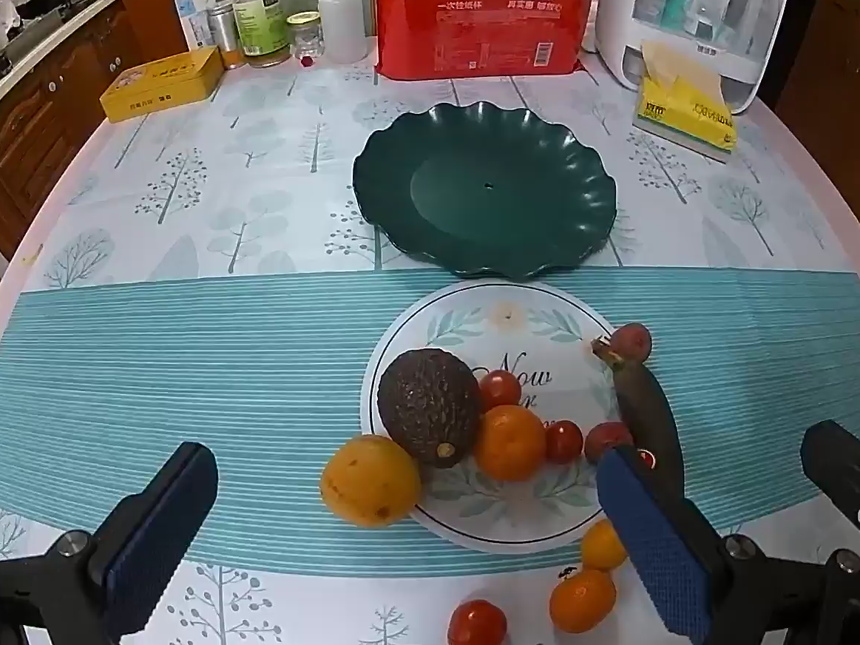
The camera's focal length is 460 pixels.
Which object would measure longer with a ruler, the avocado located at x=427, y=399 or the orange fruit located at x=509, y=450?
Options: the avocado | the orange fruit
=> the avocado
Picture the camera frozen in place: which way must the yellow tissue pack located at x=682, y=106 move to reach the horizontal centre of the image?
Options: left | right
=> left
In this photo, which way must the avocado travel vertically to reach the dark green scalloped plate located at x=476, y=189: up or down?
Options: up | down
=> up
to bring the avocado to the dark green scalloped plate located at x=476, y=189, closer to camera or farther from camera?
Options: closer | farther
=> farther
